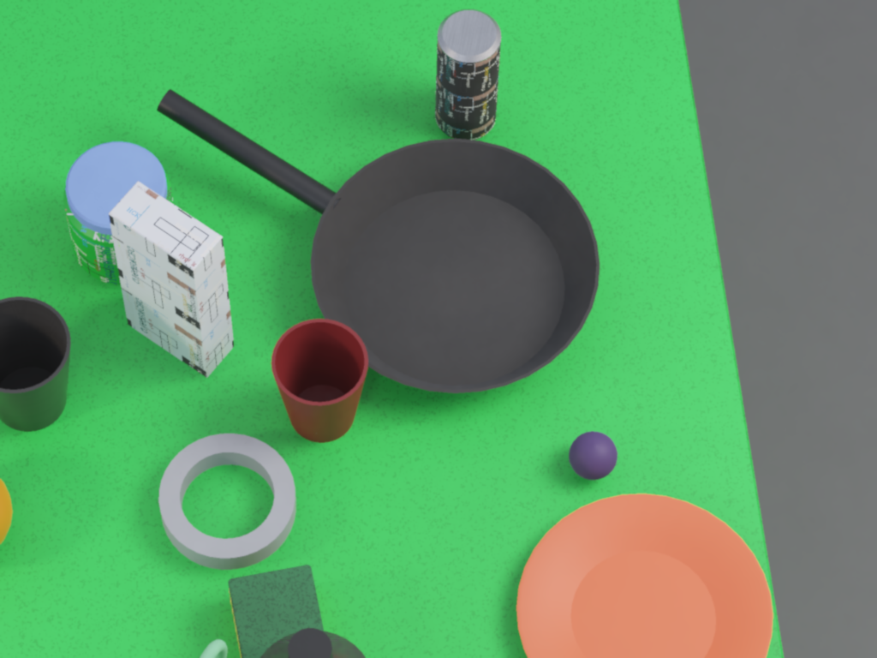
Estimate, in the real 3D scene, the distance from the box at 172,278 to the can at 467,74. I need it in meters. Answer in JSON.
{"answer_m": 0.32}
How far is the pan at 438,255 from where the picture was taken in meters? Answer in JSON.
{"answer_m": 2.44}
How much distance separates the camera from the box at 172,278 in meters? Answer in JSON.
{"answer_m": 2.27}
